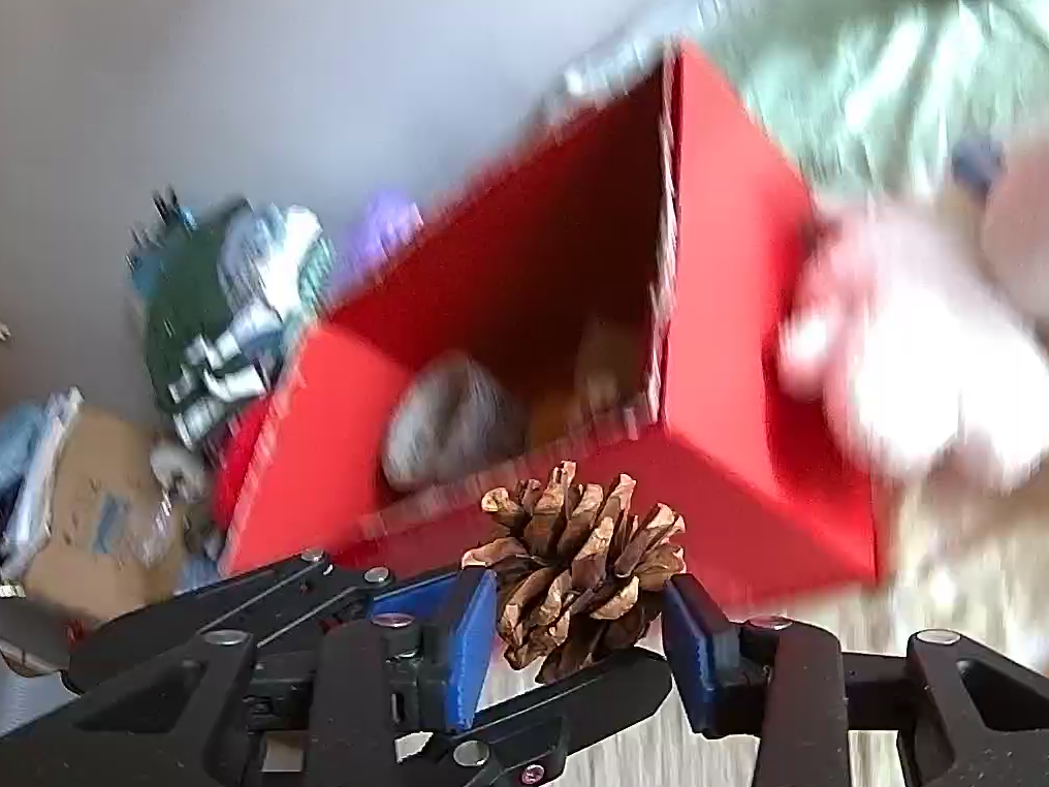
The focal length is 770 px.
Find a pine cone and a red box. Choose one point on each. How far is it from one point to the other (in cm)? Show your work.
Pine cone: pixel (582, 568), depth ≈ 13.4 cm
Red box: pixel (697, 247), depth ≈ 22.8 cm
Gap in the image plane ≈ 8.3 cm
Depth gap = 22.8 - 13.4 = 9.4 cm
Total distance = √(gap in the image plane² + depth gap²) = √(8.3² + 9.4²) = 12.5 cm
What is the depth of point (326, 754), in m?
0.063
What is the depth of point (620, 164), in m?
0.348
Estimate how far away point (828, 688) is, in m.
0.078
